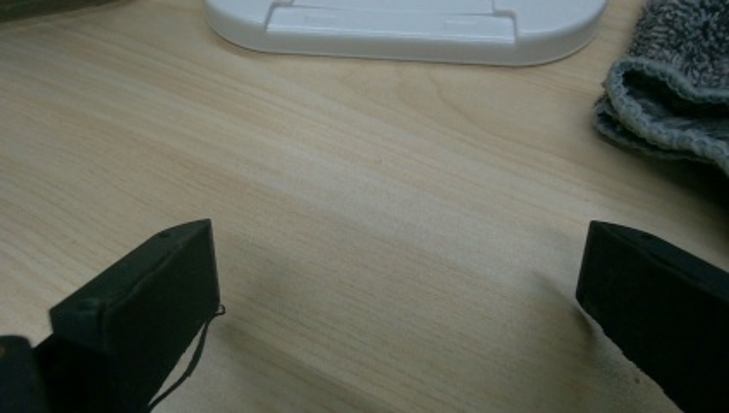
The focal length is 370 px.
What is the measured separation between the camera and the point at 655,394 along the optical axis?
8.8cm

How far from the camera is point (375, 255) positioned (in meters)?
0.108

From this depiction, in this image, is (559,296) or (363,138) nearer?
(559,296)

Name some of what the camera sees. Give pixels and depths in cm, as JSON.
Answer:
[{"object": "lid", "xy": [403, 26], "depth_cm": 13.9}]

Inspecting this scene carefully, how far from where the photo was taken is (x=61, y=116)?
0.139 meters

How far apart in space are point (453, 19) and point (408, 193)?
73mm

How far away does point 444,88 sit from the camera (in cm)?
13.7

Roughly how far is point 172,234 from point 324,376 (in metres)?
0.050

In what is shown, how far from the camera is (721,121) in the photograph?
0.095 meters

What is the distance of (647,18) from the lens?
0.440ft

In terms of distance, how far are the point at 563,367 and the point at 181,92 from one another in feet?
0.505

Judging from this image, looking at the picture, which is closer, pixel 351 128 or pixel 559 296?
pixel 559 296

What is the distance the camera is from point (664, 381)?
66 millimetres

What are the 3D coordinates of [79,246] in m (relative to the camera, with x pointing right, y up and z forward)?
(-0.086, -0.012, 0.113)

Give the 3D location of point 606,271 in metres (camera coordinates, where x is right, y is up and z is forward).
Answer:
(0.051, -0.013, 0.078)

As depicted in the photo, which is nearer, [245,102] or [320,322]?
[320,322]

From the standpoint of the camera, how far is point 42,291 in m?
0.107

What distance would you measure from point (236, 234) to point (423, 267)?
57mm
